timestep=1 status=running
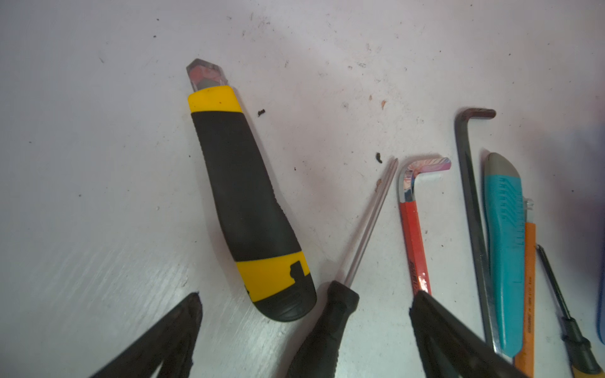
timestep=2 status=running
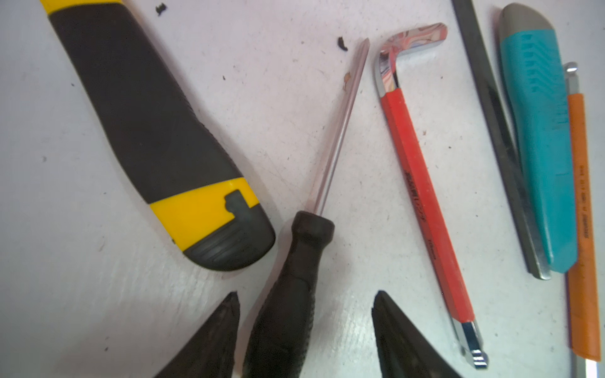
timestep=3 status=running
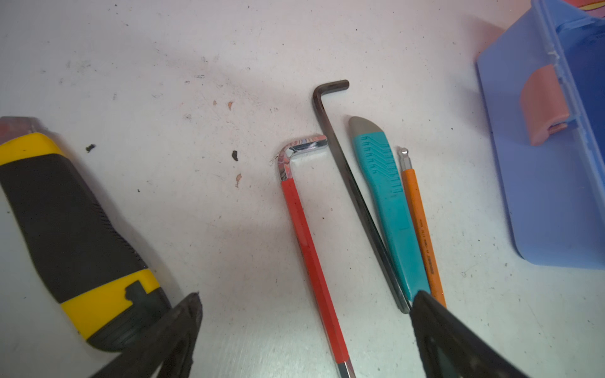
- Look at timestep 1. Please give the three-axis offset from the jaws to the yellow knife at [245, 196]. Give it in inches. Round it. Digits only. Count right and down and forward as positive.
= -1, -1, 2
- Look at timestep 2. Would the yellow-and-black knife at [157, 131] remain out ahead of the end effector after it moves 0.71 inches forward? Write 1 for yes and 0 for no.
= 1
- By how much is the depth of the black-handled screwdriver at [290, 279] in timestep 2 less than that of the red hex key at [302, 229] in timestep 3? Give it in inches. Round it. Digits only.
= 3
